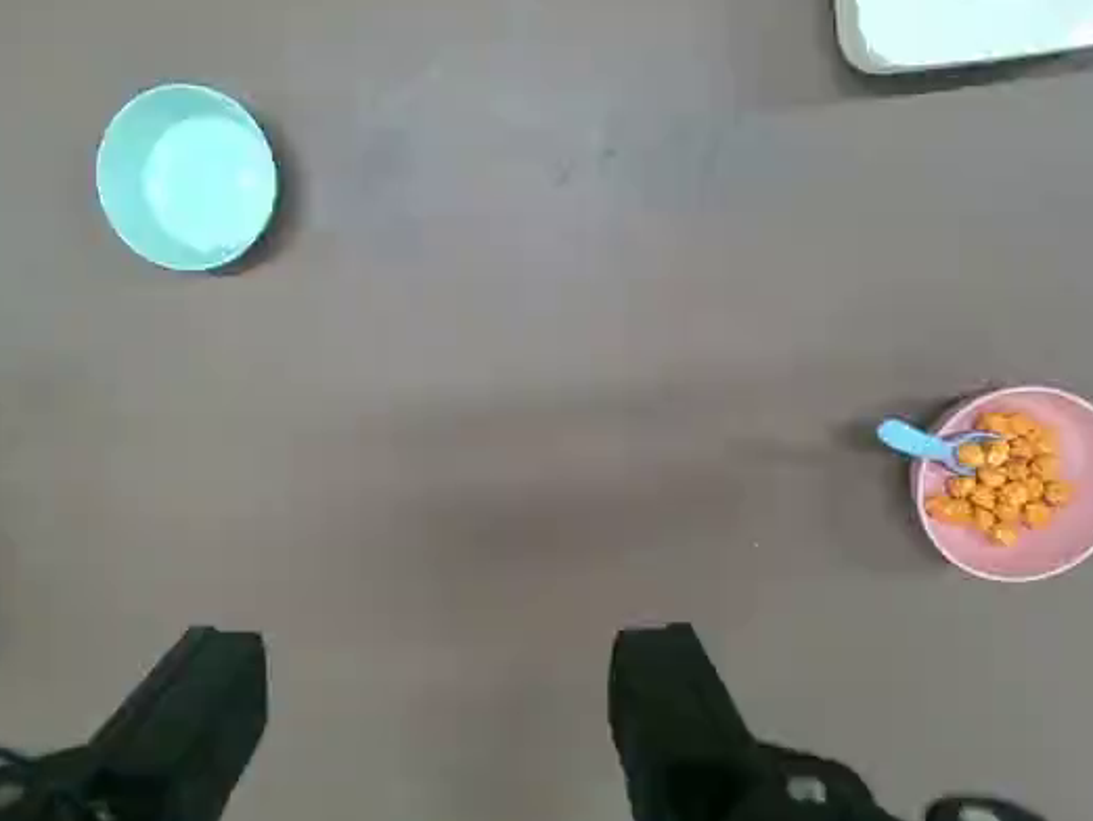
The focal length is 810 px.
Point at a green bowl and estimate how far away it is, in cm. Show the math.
Position in the image: (185, 168)
Edge pixels: (187, 84), (187, 269)
Apparent size = 269 - 84 = 185 px
Real size ~ 12.2 cm
Depth = focal length * real size / apparent size = 810 * 12.2 / 185 = 53.4 cm
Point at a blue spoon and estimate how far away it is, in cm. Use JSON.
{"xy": [897, 432], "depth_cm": 50.6}
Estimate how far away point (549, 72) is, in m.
0.553
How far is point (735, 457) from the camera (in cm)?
59.3
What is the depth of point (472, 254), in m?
0.576
